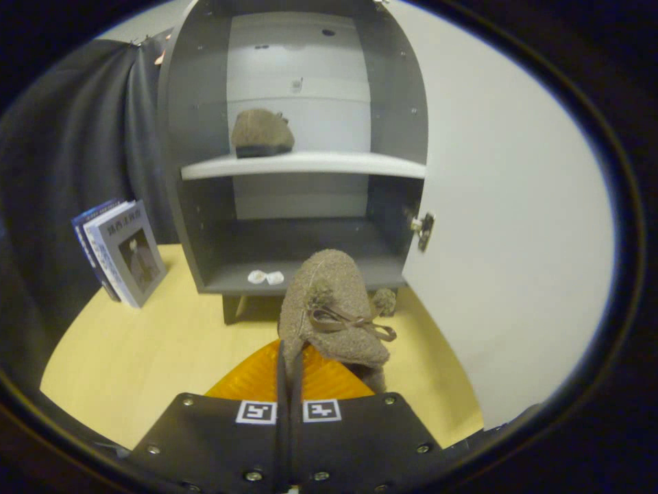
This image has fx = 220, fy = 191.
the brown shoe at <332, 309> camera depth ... 13.9 cm.
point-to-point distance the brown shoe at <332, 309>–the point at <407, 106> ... 38.2 cm.
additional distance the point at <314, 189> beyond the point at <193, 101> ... 32.2 cm.
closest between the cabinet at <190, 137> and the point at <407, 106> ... The cabinet at <190, 137>.
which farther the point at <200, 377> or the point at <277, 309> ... The point at <277, 309>.
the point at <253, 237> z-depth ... 46.1 cm.
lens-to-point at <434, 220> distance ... 27.0 cm.
